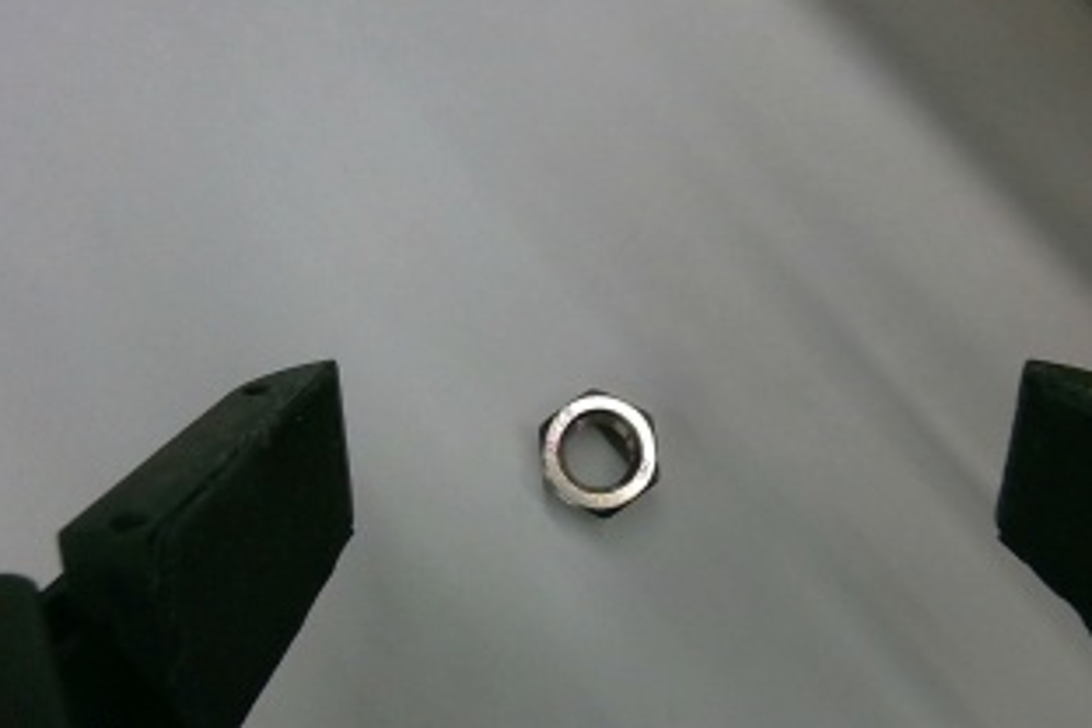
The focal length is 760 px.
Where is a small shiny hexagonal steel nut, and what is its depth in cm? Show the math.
Position in the image: (600, 411)
Edges: (547, 488), (649, 420)
Size in the image = √((649 − 547)² + (488 − 420)²) = 123 px
True size ≈ 2.2 cm
Depth = focal length × true size ÷ size in the image = 760 × 2.2 ÷ 123 = 13.6 cm
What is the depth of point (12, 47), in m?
0.16
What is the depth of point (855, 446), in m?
0.15
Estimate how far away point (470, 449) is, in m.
0.14
